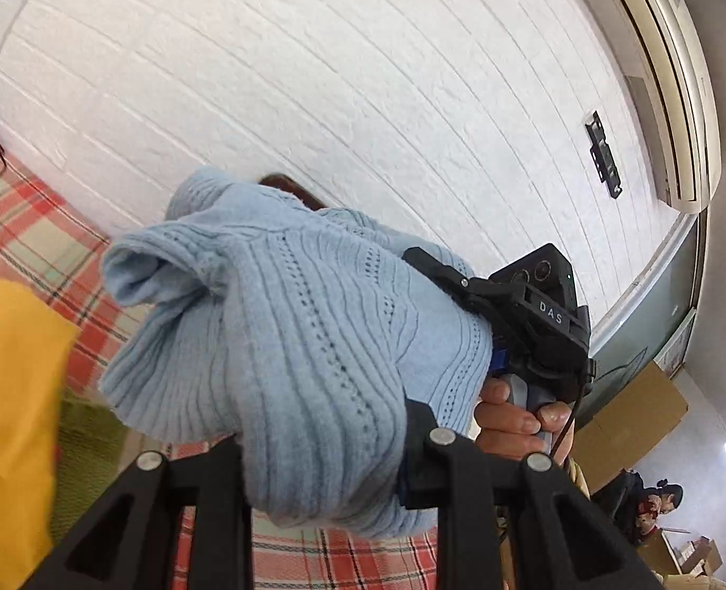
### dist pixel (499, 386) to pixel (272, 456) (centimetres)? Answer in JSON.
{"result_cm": 13.5}

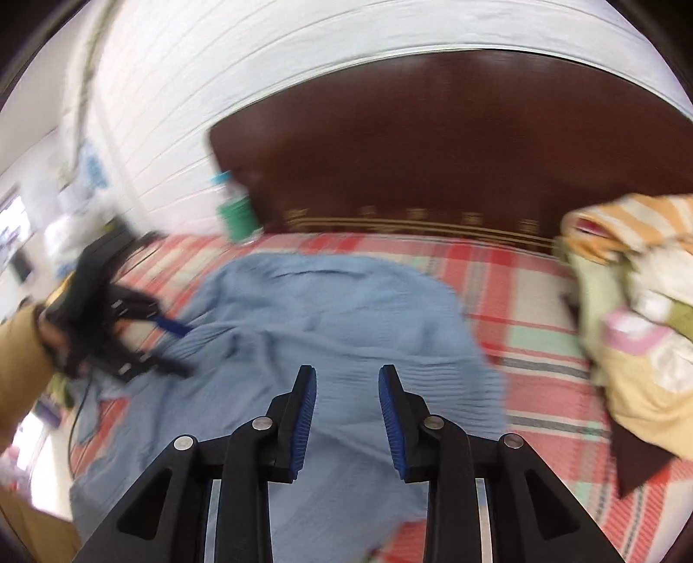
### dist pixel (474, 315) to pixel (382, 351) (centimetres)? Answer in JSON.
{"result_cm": 8.8}

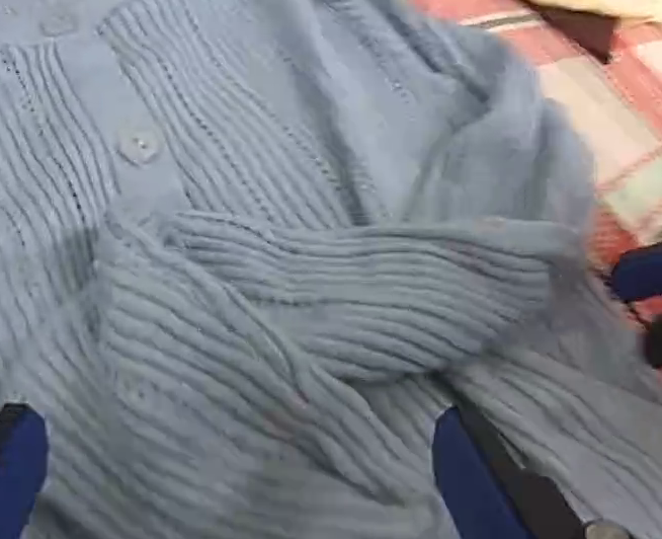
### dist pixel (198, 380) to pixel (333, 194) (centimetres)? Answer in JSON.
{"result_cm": 9.2}

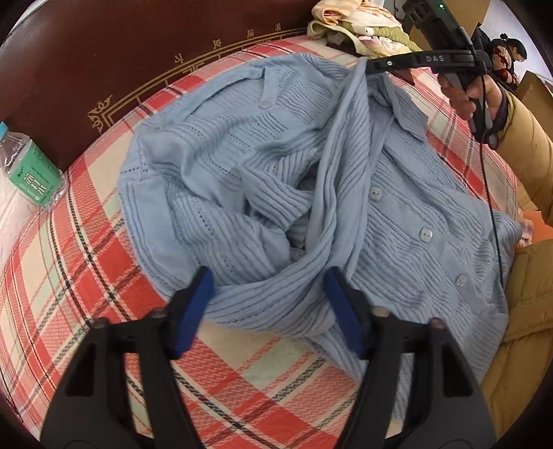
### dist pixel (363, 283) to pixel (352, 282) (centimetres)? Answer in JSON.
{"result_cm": 1.0}

